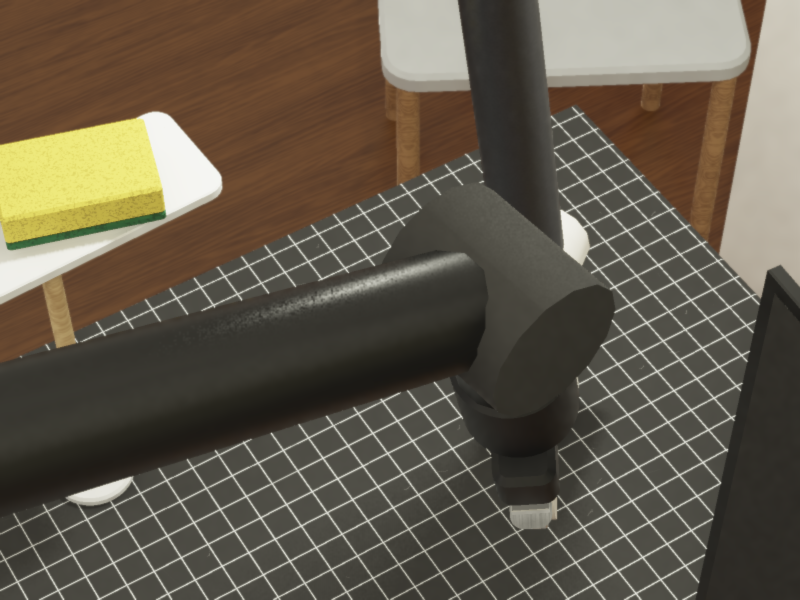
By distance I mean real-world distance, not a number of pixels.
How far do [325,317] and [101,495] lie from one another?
2.012 feet

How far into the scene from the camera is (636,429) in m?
1.413

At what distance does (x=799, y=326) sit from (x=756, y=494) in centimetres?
14.6

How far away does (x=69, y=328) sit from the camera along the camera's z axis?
1.258m

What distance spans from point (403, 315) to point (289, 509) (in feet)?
1.888

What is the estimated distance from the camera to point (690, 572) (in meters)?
1.336

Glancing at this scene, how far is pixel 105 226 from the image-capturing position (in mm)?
1170

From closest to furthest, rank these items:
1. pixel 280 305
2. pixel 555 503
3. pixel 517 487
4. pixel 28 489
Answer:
pixel 28 489 → pixel 280 305 → pixel 517 487 → pixel 555 503

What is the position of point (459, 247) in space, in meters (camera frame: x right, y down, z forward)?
(0.026, -0.023, 0.860)

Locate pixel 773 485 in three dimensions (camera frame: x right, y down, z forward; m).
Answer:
(0.197, 0.098, 1.028)

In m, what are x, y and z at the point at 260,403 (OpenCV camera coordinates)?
(-0.055, 0.041, 0.774)

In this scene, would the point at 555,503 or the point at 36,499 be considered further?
the point at 555,503

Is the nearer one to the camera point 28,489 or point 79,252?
point 28,489

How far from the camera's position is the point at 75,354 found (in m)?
0.739

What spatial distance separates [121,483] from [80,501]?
31 mm

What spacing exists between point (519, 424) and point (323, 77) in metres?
2.036

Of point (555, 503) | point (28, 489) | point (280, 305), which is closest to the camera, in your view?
point (28, 489)

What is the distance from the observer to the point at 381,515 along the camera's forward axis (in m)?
1.367

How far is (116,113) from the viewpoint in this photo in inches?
113.78

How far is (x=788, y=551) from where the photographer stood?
1.041 m

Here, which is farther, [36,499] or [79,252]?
[79,252]

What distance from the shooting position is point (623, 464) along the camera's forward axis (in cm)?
139.4

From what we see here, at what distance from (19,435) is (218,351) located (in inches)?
3.66
